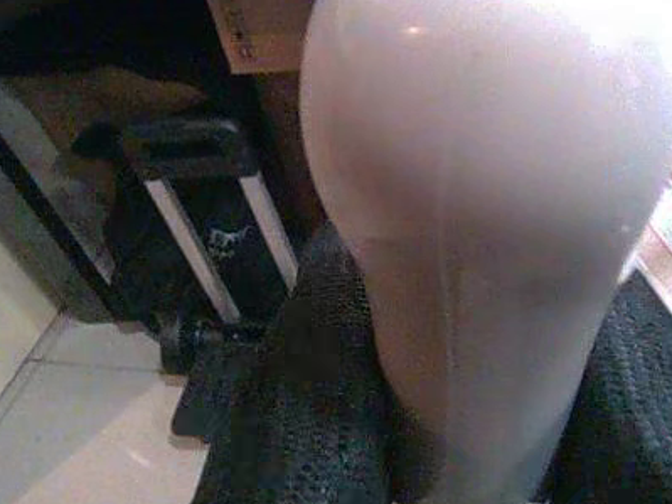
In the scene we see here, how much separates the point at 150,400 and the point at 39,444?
0.559ft

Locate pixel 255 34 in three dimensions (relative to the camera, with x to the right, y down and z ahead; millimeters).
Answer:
(-97, -262, 827)

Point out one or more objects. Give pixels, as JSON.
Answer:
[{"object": "broom", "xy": [502, 140]}]

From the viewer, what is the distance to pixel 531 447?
0.220 ft

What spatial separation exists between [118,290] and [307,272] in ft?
3.837

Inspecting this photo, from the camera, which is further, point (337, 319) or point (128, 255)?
point (128, 255)

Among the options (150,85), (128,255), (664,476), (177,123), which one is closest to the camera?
(664,476)

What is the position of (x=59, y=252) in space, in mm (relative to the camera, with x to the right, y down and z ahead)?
(-430, -2, 1129)

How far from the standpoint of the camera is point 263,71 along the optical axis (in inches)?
34.24

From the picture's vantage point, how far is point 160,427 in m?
1.052

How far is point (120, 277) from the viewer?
116.2 cm

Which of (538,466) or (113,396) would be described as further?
(113,396)

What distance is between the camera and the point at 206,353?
1077mm

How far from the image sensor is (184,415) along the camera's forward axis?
1028mm

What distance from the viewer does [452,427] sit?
65 millimetres

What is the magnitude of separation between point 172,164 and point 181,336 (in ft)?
1.149

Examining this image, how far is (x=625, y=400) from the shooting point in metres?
0.060
